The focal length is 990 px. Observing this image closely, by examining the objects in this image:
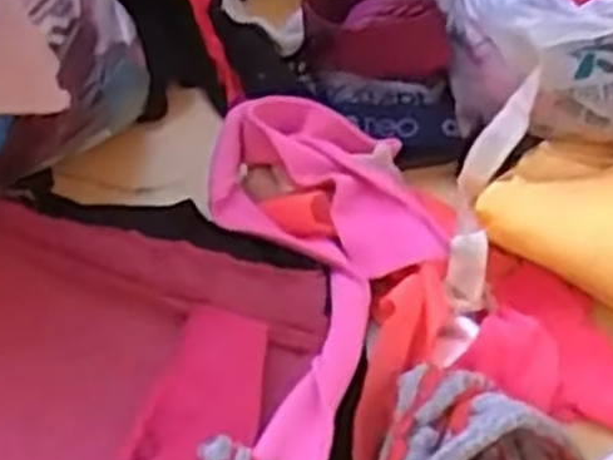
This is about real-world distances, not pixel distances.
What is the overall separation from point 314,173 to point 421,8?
15.2 cm

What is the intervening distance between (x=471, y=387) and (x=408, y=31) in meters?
0.277

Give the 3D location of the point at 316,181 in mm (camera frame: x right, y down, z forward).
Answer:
(5, -32, 656)

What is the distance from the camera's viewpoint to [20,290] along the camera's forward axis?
22.29 inches

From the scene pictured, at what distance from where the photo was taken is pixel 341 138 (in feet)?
2.281

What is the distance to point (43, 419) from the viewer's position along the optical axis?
21.00 inches

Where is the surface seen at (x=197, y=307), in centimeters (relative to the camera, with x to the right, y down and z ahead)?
(-6.5, 4.6, 58.8)

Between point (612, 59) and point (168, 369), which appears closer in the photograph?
point (168, 369)

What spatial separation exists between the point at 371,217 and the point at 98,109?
7.65 inches

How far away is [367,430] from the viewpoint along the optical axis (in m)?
0.569

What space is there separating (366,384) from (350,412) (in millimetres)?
24

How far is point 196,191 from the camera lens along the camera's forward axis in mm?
712

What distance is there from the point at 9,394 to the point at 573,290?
0.369 m

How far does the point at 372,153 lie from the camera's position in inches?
27.30

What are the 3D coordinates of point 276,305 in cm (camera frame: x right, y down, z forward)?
(-1.9, 4.4, 59.9)

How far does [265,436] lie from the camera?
538 mm

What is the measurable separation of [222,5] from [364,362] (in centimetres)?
33.2

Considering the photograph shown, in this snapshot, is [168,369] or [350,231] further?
[350,231]

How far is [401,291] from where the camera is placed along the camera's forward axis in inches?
24.38

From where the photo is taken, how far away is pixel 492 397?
1.812 ft
